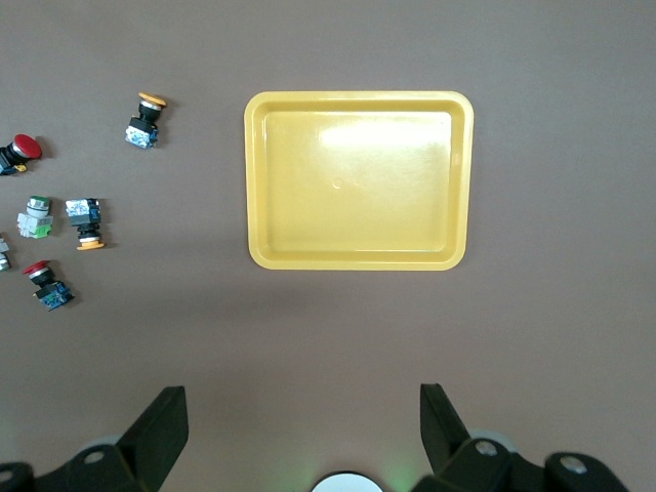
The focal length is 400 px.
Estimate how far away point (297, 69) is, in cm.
59.0
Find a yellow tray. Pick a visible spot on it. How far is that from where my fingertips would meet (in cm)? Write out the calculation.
Where the fingertips would meet: at (304, 392), depth ≈ 16.4 cm
Yellow tray: at (359, 174), depth ≈ 61.5 cm
Ahead = object depth - fingertip depth = 61.5 - 16.4 = 45.1 cm
Right of the fingertips ≈ 5.5 cm
Down from the fingertips ≈ -17.3 cm
Total distance = sqrt(ahead^2 + right^2 + down^2) = sqrt(45.1^2 + 5.5^2 + (-17.3)^2) = 48.6 cm
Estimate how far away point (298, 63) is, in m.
0.589
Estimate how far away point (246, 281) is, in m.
0.655
